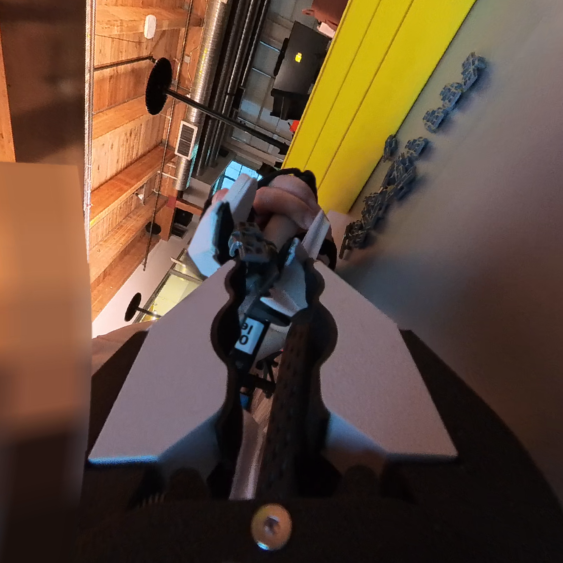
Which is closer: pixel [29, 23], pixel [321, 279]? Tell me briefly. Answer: Pixel [321, 279] is nearer.
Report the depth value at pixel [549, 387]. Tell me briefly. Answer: The depth is 10.6 centimetres.
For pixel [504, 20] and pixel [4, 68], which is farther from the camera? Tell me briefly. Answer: Pixel [4, 68].
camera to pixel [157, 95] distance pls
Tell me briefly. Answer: I'd say 261.8 centimetres.
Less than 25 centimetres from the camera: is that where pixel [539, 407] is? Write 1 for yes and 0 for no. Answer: 1
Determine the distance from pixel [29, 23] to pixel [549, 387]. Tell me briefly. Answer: ~373.2 centimetres
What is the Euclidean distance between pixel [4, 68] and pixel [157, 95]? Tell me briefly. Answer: Around 117.7 centimetres, point to point.
